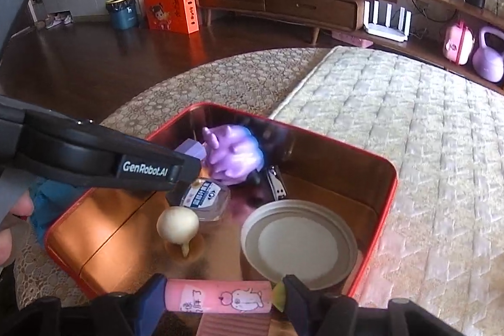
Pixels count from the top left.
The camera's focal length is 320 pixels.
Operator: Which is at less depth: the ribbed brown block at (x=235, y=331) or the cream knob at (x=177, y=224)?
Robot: ribbed brown block
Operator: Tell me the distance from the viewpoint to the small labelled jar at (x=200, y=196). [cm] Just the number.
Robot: 24.9
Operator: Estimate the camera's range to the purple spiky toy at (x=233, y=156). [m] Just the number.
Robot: 0.239
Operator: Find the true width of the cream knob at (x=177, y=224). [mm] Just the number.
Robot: 30
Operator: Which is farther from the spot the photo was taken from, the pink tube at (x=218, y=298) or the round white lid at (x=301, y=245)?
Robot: round white lid
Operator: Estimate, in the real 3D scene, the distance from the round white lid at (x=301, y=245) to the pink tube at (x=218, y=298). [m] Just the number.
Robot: 0.087
